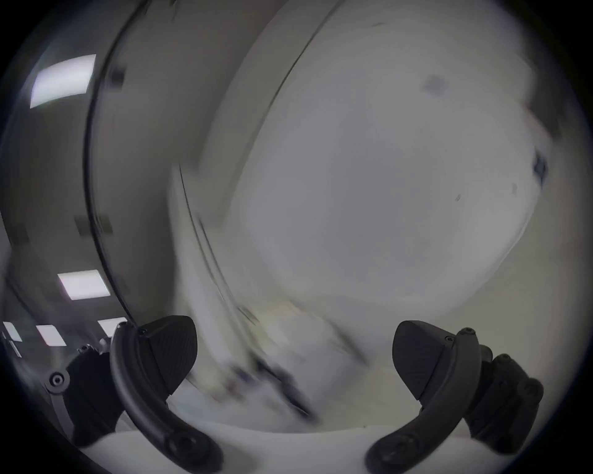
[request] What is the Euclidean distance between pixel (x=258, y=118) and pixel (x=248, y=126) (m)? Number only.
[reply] 0.18
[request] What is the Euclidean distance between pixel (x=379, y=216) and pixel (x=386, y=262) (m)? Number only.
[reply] 0.32
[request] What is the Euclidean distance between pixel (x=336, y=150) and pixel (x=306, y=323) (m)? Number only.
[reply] 1.37
